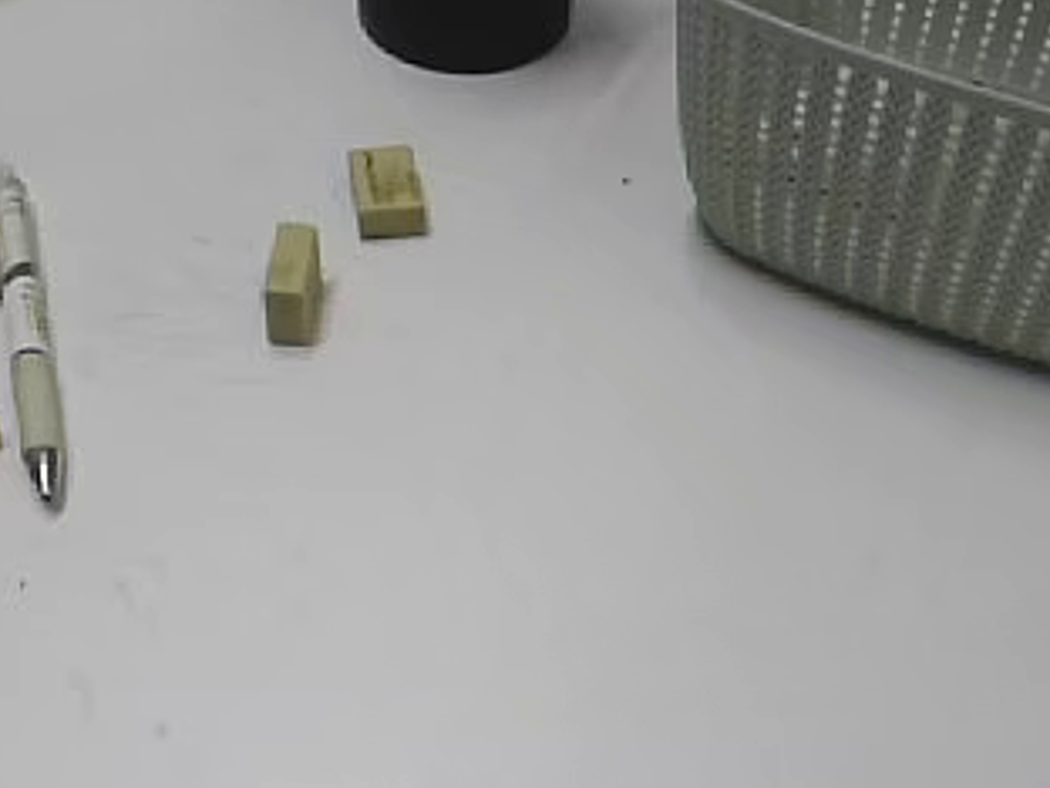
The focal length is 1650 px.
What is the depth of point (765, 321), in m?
0.505
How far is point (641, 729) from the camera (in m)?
0.407
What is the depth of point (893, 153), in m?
0.452
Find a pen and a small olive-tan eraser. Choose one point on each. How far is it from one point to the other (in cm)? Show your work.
Pen: at (8, 217), depth ~ 51.1 cm
Small olive-tan eraser: at (297, 267), depth ~ 48.2 cm
Difference in the image plane ~ 9.6 cm
Depth difference = 51.1 - 48.2 = 2.9 cm
Distance = sqrt(difference in the image plane**2 + depth difference**2) = sqrt(9.6**2 + 2.9**2) = 10.0 cm
